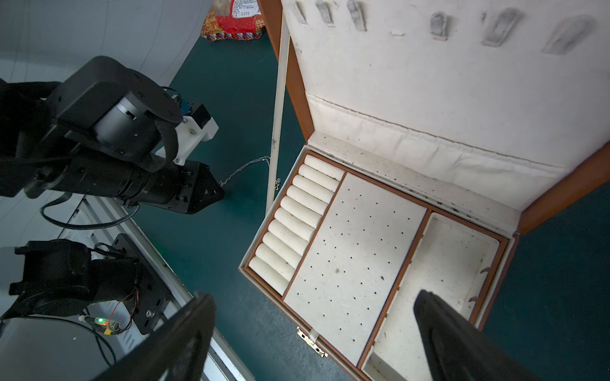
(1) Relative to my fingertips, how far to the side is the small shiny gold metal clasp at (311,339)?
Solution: left by 2 mm
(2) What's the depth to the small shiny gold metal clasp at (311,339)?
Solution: 205 mm
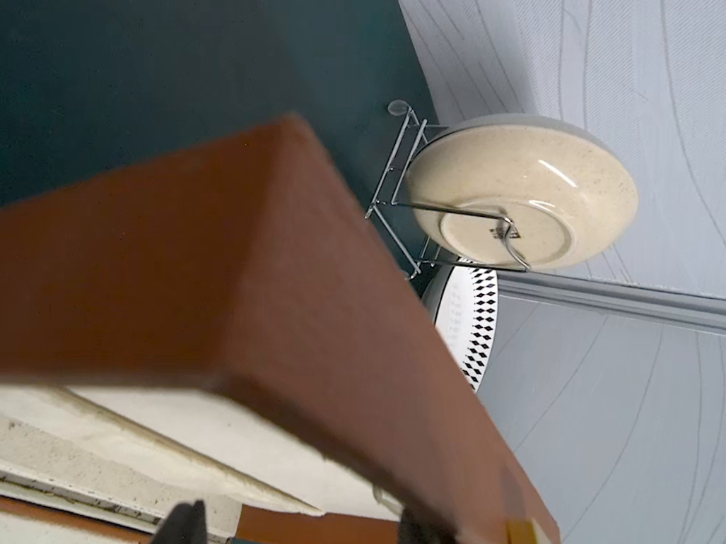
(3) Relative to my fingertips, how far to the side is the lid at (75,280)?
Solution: left by 25 mm
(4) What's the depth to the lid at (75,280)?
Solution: 52 mm
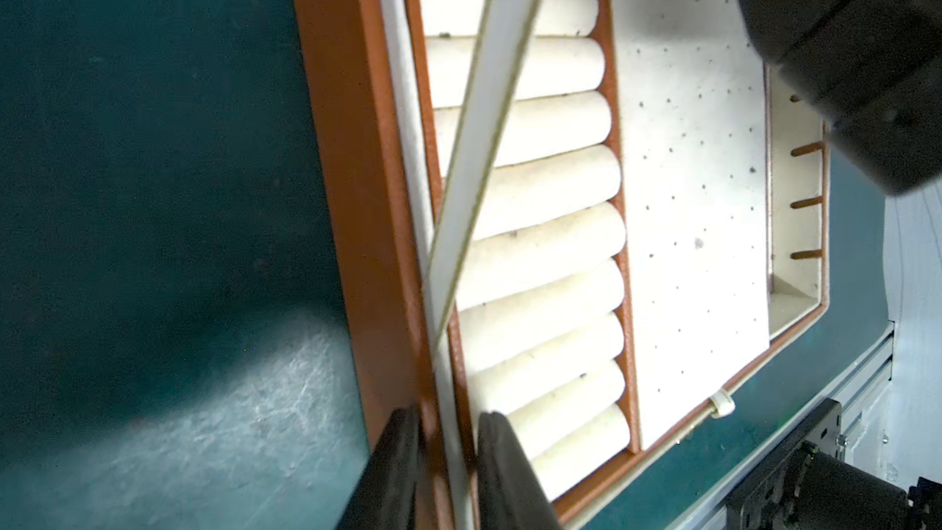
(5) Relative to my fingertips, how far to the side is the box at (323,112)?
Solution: left by 35 mm
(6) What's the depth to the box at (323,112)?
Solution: 109 mm
